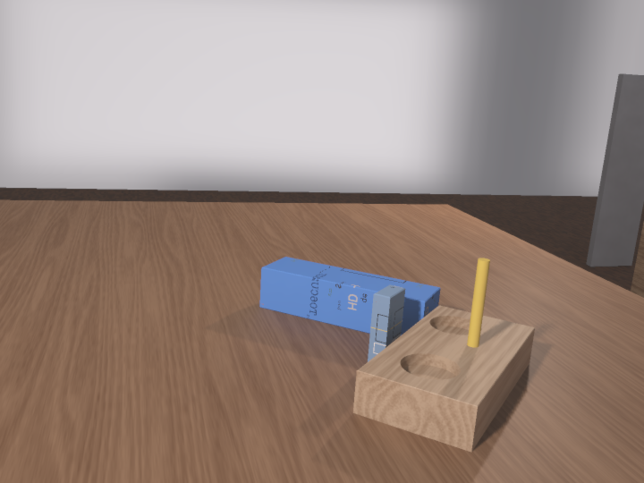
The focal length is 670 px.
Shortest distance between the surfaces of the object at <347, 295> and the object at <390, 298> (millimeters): 30
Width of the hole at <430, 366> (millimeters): 42
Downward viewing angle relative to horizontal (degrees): 15
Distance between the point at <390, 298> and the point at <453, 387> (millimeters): 102
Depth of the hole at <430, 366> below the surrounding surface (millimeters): 9
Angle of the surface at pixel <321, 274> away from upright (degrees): 90
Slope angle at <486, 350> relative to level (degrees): 0
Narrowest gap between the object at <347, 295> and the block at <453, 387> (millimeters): 5
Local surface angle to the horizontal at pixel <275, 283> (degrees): 90
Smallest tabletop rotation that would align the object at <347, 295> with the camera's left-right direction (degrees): 26
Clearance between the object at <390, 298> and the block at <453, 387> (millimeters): 12
